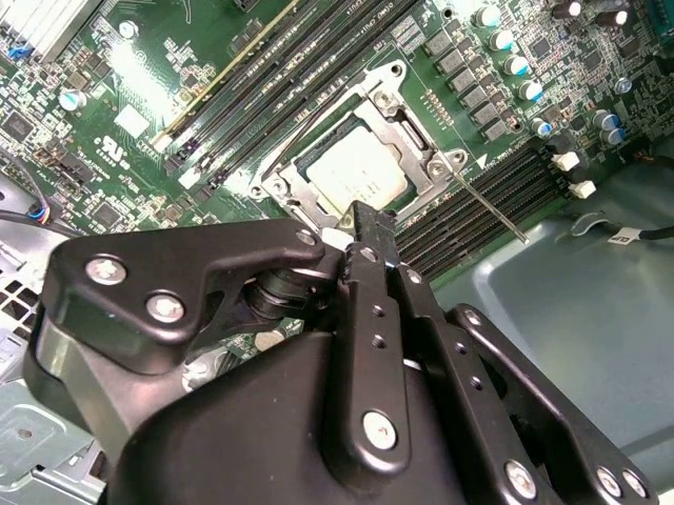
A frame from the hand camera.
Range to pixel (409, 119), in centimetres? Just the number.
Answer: 20
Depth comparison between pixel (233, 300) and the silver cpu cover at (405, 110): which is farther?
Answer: silver cpu cover at (405, 110)
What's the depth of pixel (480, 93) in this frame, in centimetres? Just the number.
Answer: 20
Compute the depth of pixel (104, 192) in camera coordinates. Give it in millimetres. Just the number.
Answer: 225
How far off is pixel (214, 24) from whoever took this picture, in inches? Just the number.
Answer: 7
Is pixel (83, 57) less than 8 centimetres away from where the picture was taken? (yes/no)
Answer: No
